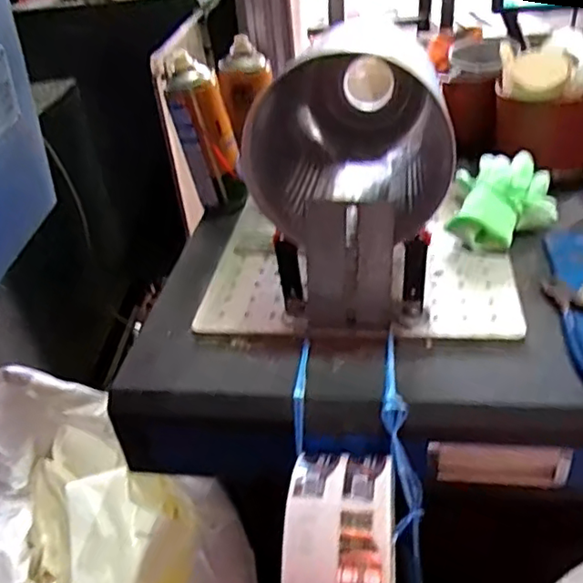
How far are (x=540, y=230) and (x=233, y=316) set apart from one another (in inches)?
13.30

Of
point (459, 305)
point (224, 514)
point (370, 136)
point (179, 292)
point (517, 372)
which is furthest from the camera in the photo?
point (370, 136)

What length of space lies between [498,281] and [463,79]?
0.312 metres

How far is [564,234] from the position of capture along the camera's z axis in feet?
2.118

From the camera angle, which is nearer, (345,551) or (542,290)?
(345,551)

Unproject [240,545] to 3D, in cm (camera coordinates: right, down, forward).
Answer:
(-5.7, 28.2, 68.2)

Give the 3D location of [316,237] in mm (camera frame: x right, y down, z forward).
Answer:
(20, -44, 495)

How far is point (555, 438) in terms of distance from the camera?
0.471 m

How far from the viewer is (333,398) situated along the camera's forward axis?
0.500m

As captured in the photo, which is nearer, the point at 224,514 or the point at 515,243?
the point at 515,243

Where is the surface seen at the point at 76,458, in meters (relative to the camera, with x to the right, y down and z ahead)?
(-0.275, 0.213, 0.782)

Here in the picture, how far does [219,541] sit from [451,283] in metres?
0.383

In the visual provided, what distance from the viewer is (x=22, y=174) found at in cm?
66.6

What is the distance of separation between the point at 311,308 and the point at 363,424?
11.3cm

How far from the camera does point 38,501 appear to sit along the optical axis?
77.5 centimetres

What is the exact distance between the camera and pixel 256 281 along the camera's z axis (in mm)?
623

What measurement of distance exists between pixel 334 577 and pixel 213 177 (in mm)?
468

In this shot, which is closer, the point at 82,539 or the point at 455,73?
the point at 82,539

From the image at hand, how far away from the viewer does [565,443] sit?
1.541 feet

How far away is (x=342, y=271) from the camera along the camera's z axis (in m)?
0.512

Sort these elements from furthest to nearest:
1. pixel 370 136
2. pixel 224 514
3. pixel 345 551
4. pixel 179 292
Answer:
pixel 370 136 → pixel 224 514 → pixel 179 292 → pixel 345 551

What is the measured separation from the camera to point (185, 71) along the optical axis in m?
0.668

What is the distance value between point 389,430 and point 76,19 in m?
1.219
